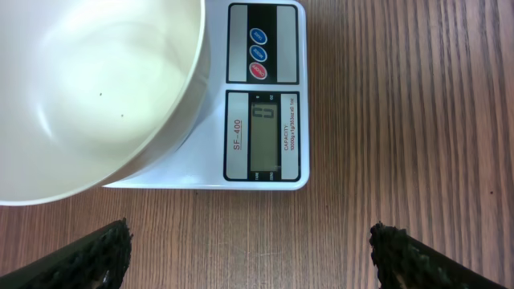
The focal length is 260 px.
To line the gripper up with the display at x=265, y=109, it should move 1 centimetre to the right and 1 centimetre up.
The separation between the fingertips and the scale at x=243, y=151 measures 10 centimetres.
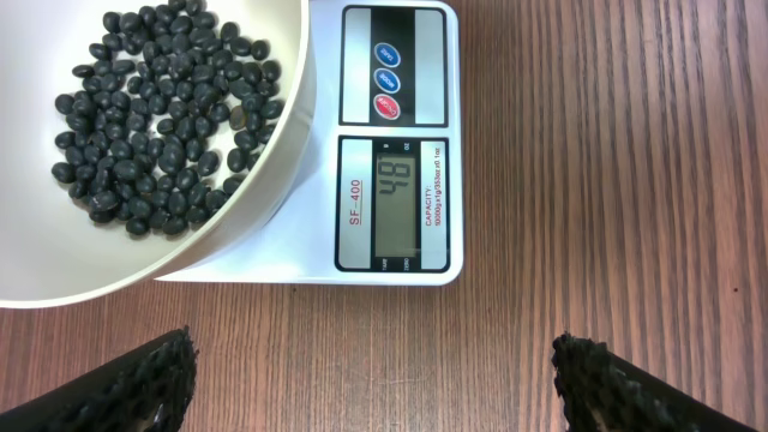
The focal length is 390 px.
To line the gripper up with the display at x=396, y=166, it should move 1 centimetre to the right and 1 centimetre up.
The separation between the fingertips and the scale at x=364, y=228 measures 10 centimetres.
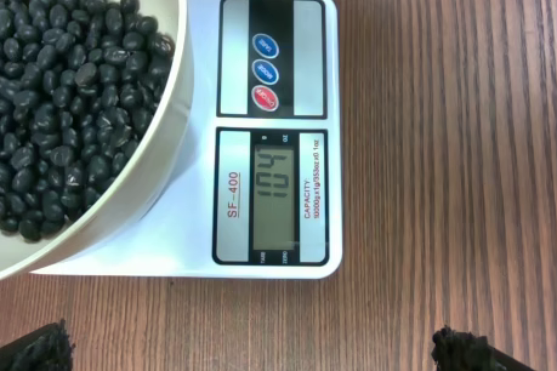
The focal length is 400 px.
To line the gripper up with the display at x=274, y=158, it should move 1 centimetre to the right and 1 centimetre up.
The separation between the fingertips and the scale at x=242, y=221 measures 10 centimetres.
